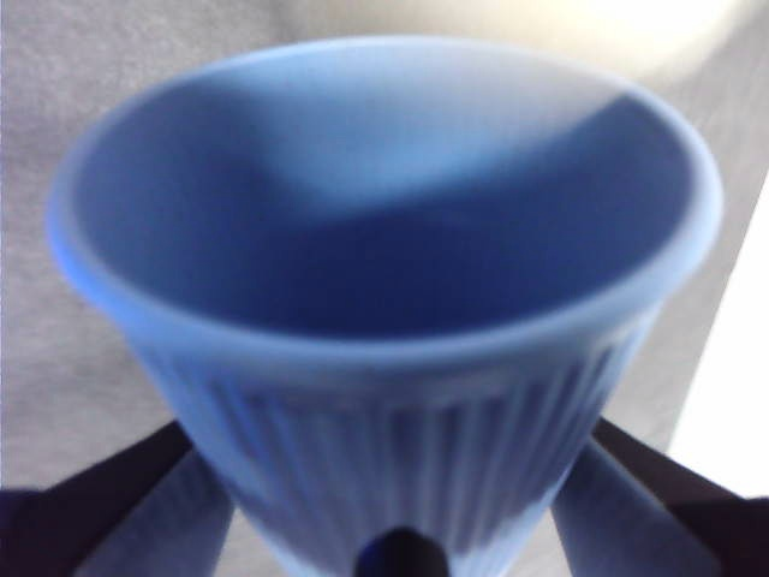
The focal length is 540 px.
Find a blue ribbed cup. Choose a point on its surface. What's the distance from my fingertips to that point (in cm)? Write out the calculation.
Where the fingertips would meet: pixel (393, 391), depth ≈ 13.4 cm
Blue ribbed cup: pixel (386, 261), depth ≈ 12.7 cm
Forward = object depth - fingertip depth = 12.7 - 13.4 = -0.7 cm
Right of the fingertips ≈ -0.2 cm
Down from the fingertips ≈ -3.2 cm
Straight-line distance = sqrt(forward^2 + right^2 + down^2) = sqrt((-0.7)^2 + (-0.2)^2 + (-3.2)^2) = 3.3 cm
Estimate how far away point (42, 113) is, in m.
0.152
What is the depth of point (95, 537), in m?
0.055
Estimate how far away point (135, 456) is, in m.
0.077
